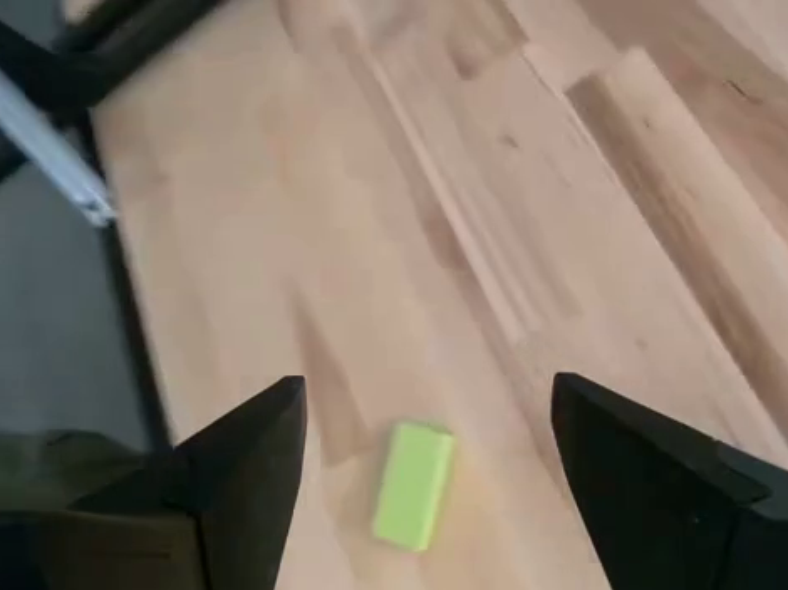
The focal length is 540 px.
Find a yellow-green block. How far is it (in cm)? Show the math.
Location: (419, 451)
Edge pixels: (399, 545), (427, 426)
Apparent span = √((427 − 399)² + (545 − 426)²) = 122 px
Real span ≈ 6.2 cm
Distance from the camera = focal length × real span ÷ apparent span = 540 × 6.2 ÷ 122 = 27.4 cm
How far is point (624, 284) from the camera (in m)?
0.27
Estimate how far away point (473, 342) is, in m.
0.29
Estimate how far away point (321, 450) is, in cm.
31.4
